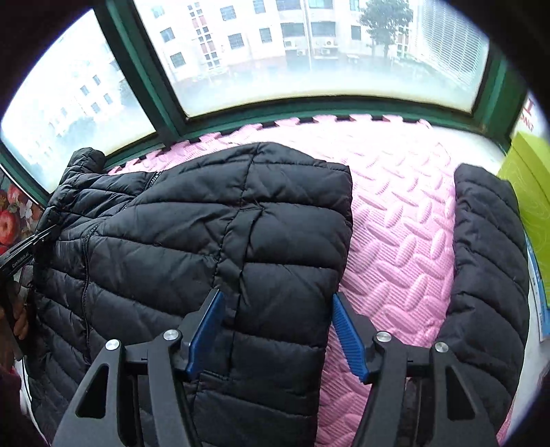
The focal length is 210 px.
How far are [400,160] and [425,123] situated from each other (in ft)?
0.384

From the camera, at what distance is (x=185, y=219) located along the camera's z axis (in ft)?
0.463

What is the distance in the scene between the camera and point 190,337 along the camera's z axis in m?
0.069

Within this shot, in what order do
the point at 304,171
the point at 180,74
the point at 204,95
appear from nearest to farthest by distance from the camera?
1. the point at 304,171
2. the point at 180,74
3. the point at 204,95

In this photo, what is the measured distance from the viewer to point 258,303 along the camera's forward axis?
115 millimetres

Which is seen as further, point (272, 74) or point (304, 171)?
point (272, 74)

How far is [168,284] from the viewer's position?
0.123 m

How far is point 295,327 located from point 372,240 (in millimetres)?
87

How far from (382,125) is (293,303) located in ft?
0.772

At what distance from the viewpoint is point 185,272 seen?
127mm

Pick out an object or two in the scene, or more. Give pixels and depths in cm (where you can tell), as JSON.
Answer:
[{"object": "bare pink foam mat", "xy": [395, 213], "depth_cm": 15.5}, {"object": "yellow-green box", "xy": [526, 178]}]

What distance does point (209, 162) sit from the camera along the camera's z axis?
0.173 m

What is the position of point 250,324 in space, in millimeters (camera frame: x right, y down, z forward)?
(-14, 52, 114)

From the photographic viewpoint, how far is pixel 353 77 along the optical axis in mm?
204

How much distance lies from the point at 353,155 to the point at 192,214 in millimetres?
162

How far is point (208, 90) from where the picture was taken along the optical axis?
0.728 ft

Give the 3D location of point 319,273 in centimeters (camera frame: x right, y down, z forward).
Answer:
(2.6, 2.3, 11.9)

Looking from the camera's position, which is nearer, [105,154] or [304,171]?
[304,171]
